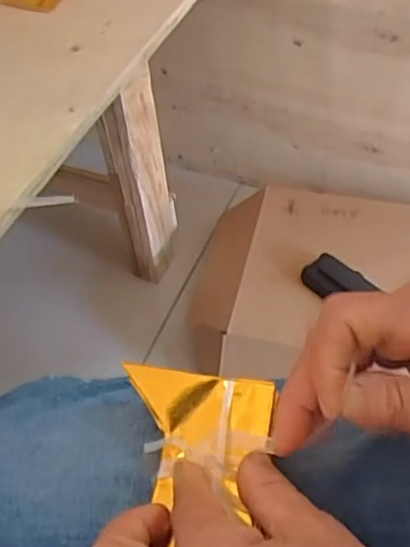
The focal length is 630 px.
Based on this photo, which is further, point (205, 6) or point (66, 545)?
point (205, 6)

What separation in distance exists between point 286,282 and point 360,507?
1.589ft

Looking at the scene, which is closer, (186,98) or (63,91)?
(63,91)

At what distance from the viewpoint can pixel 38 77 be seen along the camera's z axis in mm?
512

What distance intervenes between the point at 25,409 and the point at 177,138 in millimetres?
684

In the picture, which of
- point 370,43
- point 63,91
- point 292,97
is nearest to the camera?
point 63,91

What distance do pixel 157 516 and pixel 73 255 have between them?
68.7cm

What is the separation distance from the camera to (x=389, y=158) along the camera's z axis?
2.736 ft

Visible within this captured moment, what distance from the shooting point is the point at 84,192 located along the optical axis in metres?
0.89

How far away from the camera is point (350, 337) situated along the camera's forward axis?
23.7 cm

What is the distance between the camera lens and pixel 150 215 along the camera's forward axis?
30.96 inches

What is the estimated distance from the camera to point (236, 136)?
3.014 feet

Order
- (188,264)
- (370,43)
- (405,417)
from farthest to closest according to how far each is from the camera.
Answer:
1. (188,264)
2. (370,43)
3. (405,417)

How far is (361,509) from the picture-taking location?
0.964 feet

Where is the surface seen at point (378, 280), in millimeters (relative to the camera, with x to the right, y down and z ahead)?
(211, 9, 759)

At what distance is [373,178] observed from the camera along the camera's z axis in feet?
2.87

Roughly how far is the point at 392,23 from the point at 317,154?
0.800 ft

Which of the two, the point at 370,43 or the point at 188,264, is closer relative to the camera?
the point at 370,43

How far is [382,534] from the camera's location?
0.950ft

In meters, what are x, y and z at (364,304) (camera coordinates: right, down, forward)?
(0.060, 0.012, 0.236)

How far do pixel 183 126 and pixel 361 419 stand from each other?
29.79 inches

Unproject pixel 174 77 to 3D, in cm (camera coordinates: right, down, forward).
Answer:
(-4.2, -27.0, 85.9)

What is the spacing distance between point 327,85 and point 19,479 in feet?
2.04
